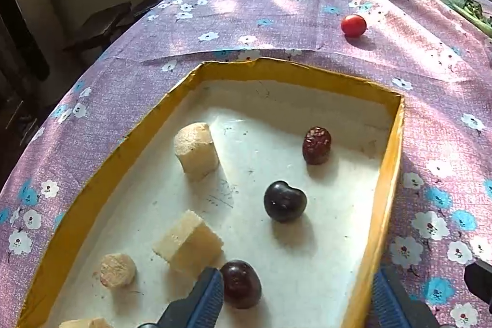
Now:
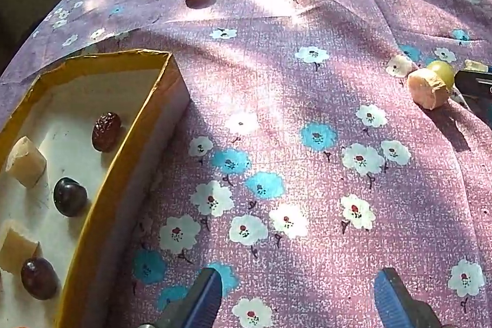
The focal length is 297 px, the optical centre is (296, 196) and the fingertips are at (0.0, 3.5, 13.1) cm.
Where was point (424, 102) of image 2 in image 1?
out of view
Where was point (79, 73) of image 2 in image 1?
[269, 76]
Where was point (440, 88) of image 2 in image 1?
out of view
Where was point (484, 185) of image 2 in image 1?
out of view
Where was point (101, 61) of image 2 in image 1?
[315, 75]
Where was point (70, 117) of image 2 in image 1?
[246, 117]
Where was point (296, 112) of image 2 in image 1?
[478, 168]
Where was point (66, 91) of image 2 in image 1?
[236, 89]
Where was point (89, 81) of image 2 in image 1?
[278, 88]
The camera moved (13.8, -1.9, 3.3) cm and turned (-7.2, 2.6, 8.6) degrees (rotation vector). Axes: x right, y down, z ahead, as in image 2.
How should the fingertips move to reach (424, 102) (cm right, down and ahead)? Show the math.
Same point in image 1: out of view, so can't triangulate
Estimated depth ≈ 18.7 cm
Right of the camera ≈ 8.9 cm
Down from the camera ≈ -6.6 cm
From the fingertips = (right, down, depth) − fingertips = (8.9, -6.6, 18.7) − (0.0, 3.5, 13.1) = (8.9, -10.1, 5.6) cm
Would the fingertips close on that exact spot? no
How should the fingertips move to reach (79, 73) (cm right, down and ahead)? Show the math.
Same point in image 1: (269, 76)
Lens distortion: too large to triangulate
Estimated depth ≈ 18.7 cm
Right of the camera ≈ -18.6 cm
Down from the camera ≈ -10.5 cm
From the fingertips = (right, down, depth) − fingertips = (-18.6, -10.5, 18.7) − (0.0, 3.5, 13.1) = (-18.6, -14.0, 5.6) cm
Would the fingertips close on that exact spot? no
